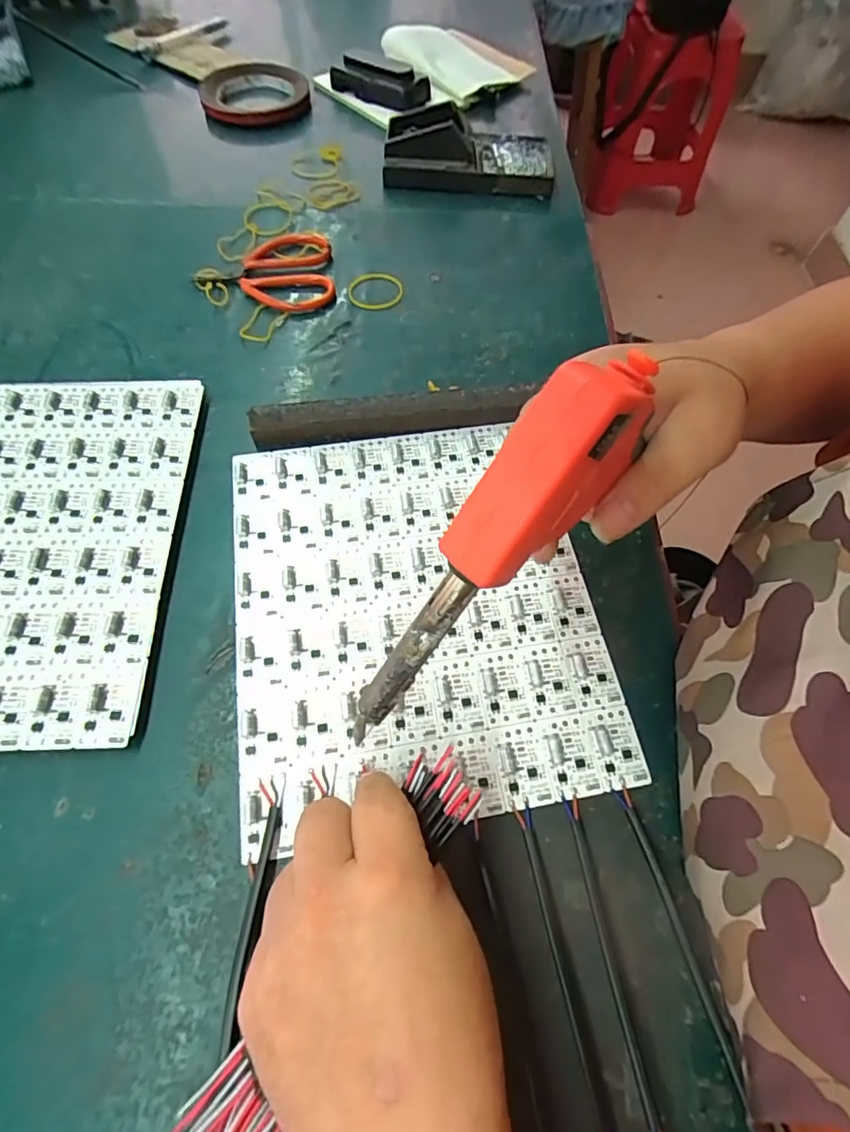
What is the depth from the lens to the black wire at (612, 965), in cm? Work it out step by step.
Opposite edges: (570, 801), (655, 1131)
Real span across the view ~ 14.3 cm
Span in the image = sqrt((655 - 570)**2 + (1131 - 801)**2) = 341 px
Focal length ~ 520 px
Depth = focal length * real span / span in the image = 520 * 14.3 / 341 = 21.8 cm
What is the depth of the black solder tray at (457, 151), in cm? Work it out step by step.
Opposite edges: (383, 146), (551, 157)
Real span across the view ~ 15.7 cm
Span in the image = sqrt((551 - 383)**2 + (157 - 146)**2) = 168 px
Depth = focal length * real span / span in the image = 520 * 15.7 / 168 = 48.6 cm
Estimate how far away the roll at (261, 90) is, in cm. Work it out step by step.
Opposite edges: (198, 94), (310, 94)
Real span across the view ~ 12.0 cm
Span in the image = 310 - 198 = 112 px
Depth = focal length * real span / span in the image = 520 * 12.0 / 112 = 55.7 cm
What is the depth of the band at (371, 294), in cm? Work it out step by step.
Opposite edges: (346, 292), (404, 292)
Real span across the view ~ 4.7 cm
Span in the image = 404 - 346 = 58 px
Depth = focal length * real span / span in the image = 520 * 4.7 / 58 = 42.1 cm
